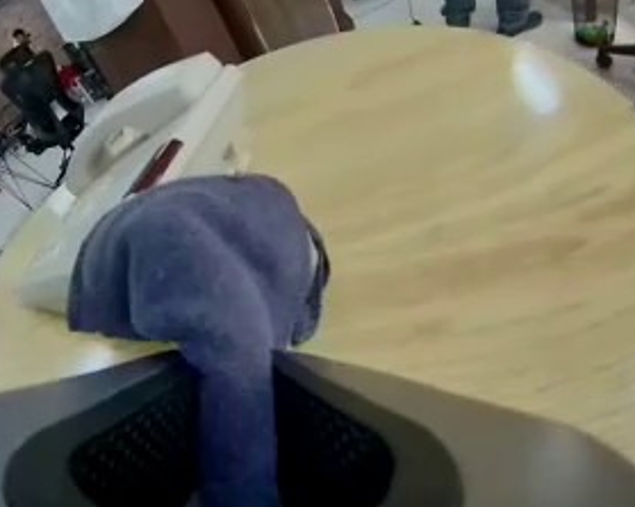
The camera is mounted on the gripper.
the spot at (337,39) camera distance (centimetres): 33
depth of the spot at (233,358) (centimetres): 10
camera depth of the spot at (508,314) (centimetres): 12
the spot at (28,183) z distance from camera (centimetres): 258
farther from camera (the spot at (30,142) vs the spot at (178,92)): spot at (30,142)
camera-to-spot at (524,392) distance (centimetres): 11
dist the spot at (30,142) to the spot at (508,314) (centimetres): 308
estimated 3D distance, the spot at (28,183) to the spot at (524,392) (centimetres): 387
